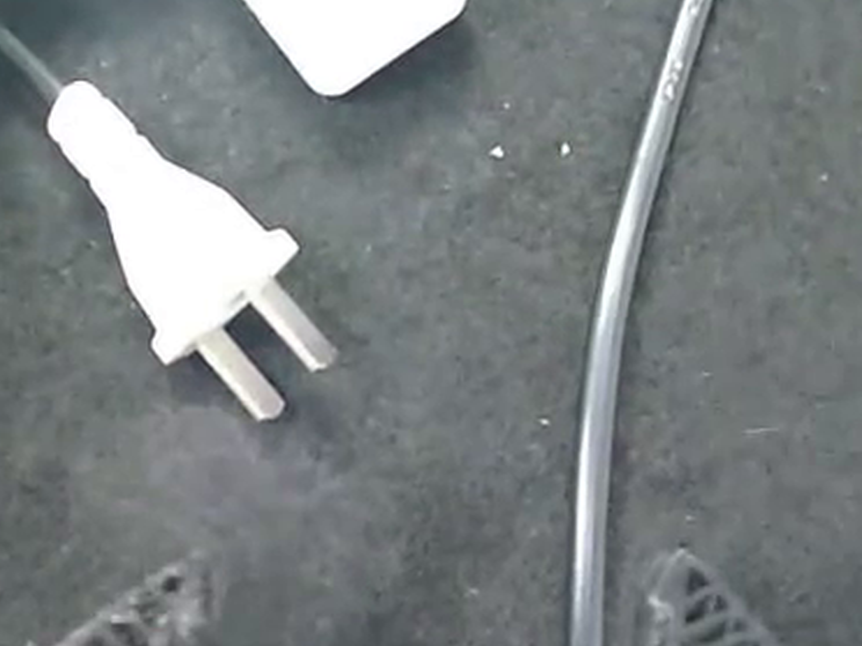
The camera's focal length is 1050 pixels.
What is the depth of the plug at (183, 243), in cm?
14.9
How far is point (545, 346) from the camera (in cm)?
15.9
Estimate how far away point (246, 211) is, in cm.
16.1
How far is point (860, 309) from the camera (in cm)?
16.0
